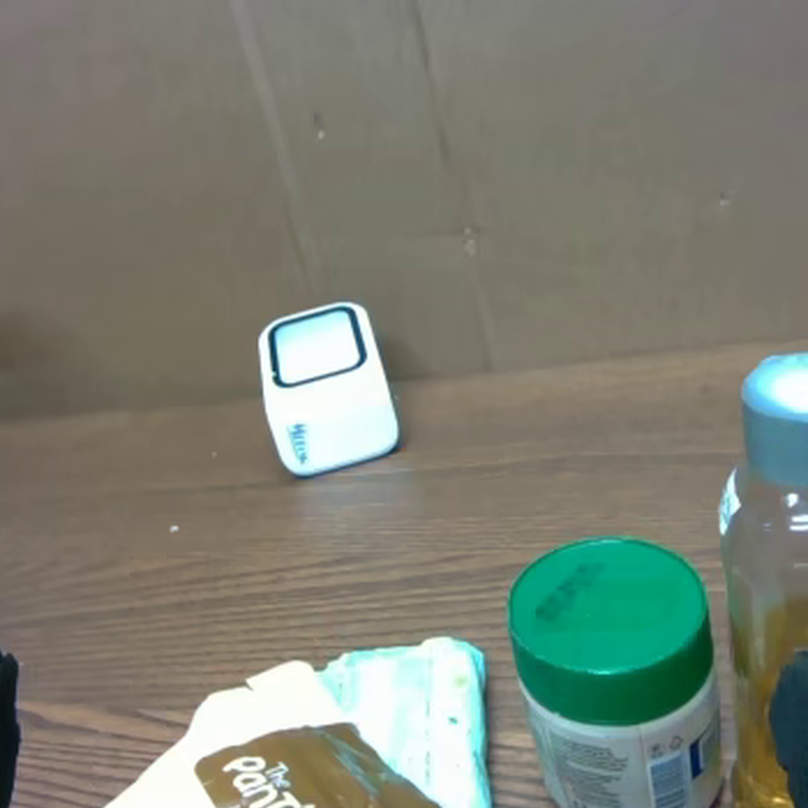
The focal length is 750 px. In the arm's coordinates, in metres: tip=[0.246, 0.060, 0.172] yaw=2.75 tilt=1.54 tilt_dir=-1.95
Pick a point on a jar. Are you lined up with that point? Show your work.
Jar: at (606, 603)
Going straight down, the gripper lands: below the picture
Offset right in the picture ~ 0.038 m
Offset up in the picture ~ 0.123 m
Picture right, in the arm's axes = (cos(yaw), sin(yaw)) = (cos(2.75), sin(2.75)) = (-0.924, 0.382)
Picture up, in the arm's axes = (-sin(yaw), cos(yaw)) = (-0.382, -0.924)
Move = offset right * picture right + offset up * picture up = 0.038 * (-0.924, 0.382) + 0.123 * (-0.382, -0.924) = (-0.082, -0.099) m
New position = tip + move = (0.246, 0.060) + (-0.082, -0.099) = (0.164, -0.039) m
Length of the move = sqrt((-0.082)**2 + (-0.099)**2) = 0.129 m
Lined up (within 0.02 m)? 0.129 >= 0.02, so no
